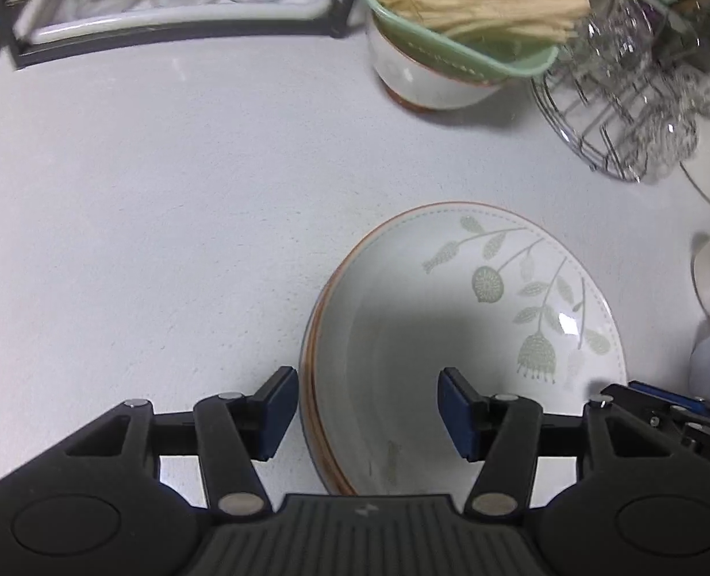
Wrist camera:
* **Euclidean distance the white bowl near (422, 83) to the spot at (227, 197):** 14cm
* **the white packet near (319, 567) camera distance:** Can't see any white packet
